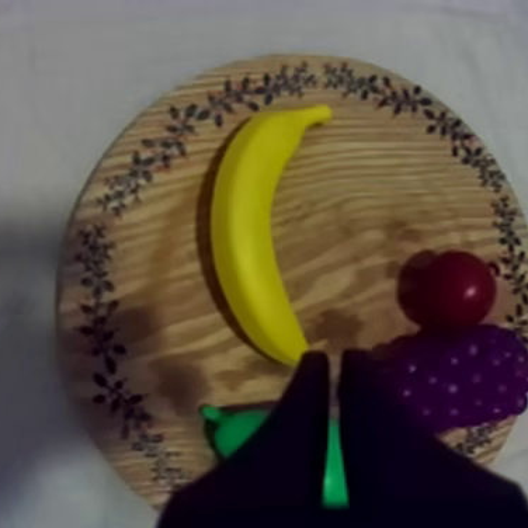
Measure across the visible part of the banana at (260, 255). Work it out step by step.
Physical span ≈ 13.6 cm
Edge pixels: (252, 342), (276, 111)
Span in the image = √((276 − 252)² + (342 − 111)²) = 232 px
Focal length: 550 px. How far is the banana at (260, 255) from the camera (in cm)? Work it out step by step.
Depth = focal length × physical span ÷ span in the image = 550 × 13.6 ÷ 232 = 32.2 cm
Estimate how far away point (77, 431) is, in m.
0.283
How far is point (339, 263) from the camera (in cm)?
34.9
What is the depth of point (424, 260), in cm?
37.0
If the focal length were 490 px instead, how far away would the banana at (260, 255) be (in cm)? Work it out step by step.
Depth = focal length × physical span ÷ span in the image = 490 × 13.6 ÷ 232 = 28.7 cm
